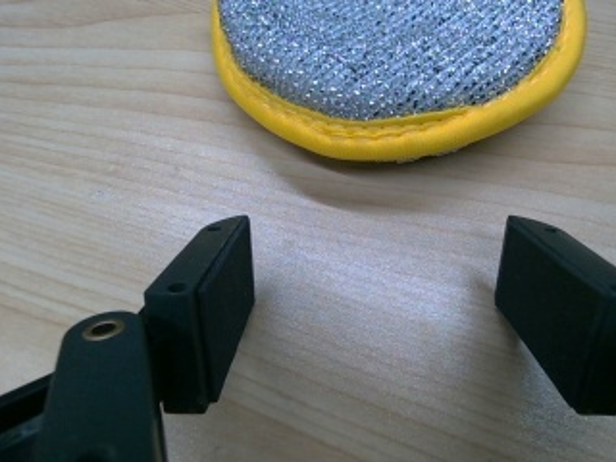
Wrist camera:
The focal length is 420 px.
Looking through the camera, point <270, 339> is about ten centimetres away.
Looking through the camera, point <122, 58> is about sixteen centimetres away.
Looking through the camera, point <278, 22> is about twelve centimetres away.
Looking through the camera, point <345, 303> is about eleven centimetres away.
